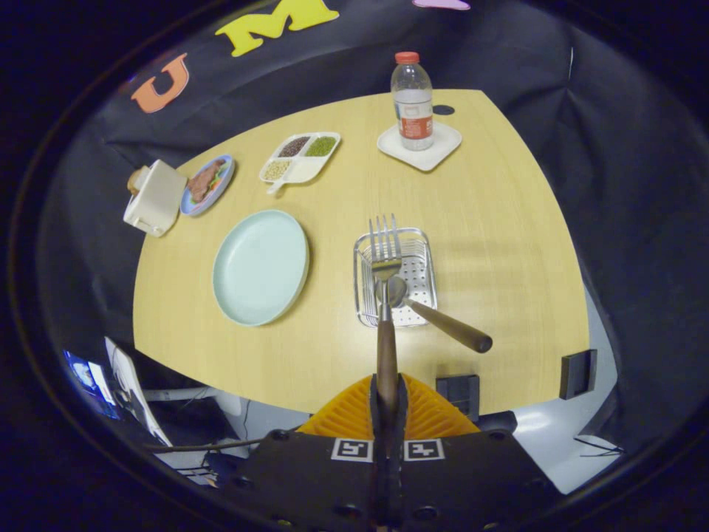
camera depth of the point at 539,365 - 21.7 centimeters
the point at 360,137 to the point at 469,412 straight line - 57.6 centimeters
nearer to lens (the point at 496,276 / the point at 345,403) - the point at 345,403
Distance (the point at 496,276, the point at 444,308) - 8.8 centimeters
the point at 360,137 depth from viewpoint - 43.8 centimeters
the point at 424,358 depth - 27.4 centimeters
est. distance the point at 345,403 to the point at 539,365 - 28.5 centimeters
